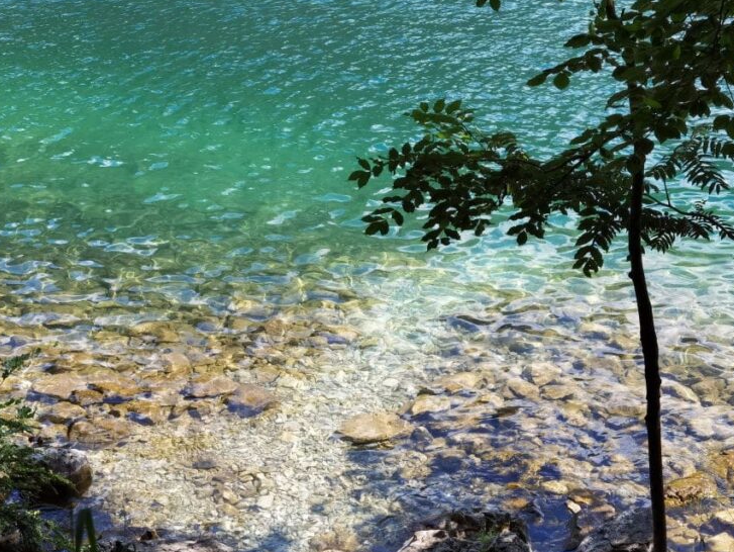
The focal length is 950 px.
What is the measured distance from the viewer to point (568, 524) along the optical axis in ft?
22.3

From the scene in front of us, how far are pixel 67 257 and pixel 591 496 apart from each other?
7783 mm

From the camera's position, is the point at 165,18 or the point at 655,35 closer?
the point at 655,35

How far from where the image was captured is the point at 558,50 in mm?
18518

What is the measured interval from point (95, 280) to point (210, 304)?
5.65 ft

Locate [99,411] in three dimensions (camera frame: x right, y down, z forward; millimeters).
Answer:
(-2410, 1223, 8499)

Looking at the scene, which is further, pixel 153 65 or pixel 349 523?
pixel 153 65

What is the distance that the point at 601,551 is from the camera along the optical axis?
6.13 m

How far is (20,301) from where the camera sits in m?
10.9

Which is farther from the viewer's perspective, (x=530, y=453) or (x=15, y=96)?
(x=15, y=96)

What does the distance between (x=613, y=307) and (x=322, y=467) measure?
396cm

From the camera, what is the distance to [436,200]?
4210 millimetres

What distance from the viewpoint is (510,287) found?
1072cm

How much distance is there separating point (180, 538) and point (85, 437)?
6.64ft

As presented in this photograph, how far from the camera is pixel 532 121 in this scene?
620 inches

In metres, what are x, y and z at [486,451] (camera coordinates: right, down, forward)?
(0.97, 1.42, 7.74)

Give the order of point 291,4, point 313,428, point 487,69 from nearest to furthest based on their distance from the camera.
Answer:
point 313,428 < point 487,69 < point 291,4

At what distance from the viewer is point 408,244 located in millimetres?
12152

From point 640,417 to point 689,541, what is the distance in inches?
68.8

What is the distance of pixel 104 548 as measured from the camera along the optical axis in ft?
19.6

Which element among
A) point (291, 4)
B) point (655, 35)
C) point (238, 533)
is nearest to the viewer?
point (655, 35)

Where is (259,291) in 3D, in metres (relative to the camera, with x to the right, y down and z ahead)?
(-1.24, 0.18, 10.99)

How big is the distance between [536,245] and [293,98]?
26.2 feet
